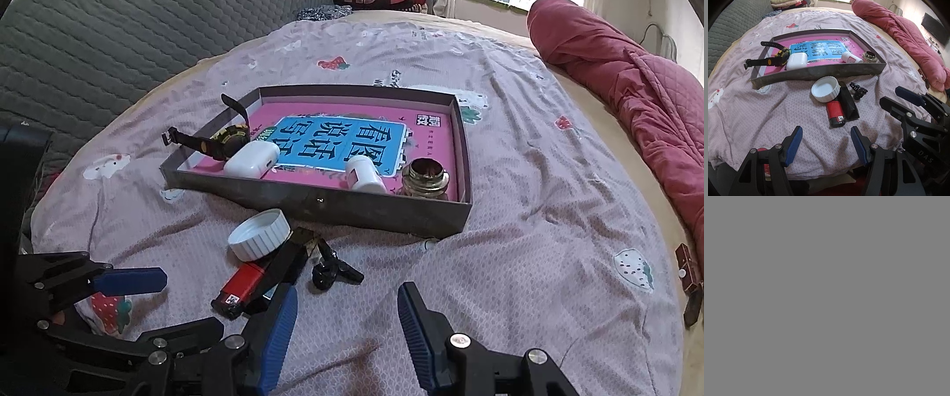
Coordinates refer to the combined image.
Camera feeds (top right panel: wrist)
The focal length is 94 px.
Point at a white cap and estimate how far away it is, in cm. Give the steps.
Location: (825, 89)
Endpoints: (814, 97), (837, 80)
Span in pixels = √((837 − 814)² + (97 − 80)²) = 29 px
Real span ≈ 4.8 cm
Depth = focal length × real span ÷ span in pixels = 94 × 4.8 ÷ 29 = 15.6 cm
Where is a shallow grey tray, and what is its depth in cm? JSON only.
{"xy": [813, 72], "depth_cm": 16.2}
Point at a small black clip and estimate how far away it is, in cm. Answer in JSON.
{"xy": [858, 91], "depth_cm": 17.3}
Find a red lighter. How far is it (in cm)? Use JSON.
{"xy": [836, 112], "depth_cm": 15.0}
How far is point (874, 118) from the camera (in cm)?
15.2
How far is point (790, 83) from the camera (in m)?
0.162
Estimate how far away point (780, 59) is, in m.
0.162
